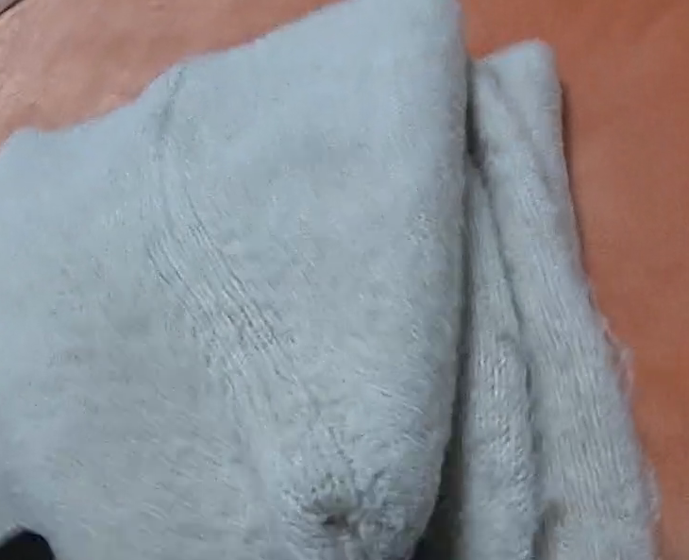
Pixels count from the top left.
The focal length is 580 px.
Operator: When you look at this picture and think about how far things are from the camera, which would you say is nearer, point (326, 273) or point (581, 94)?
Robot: point (326, 273)
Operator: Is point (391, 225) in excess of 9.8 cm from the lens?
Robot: yes
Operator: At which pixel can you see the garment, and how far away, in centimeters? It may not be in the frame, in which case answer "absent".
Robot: (202, 299), 14.8 cm
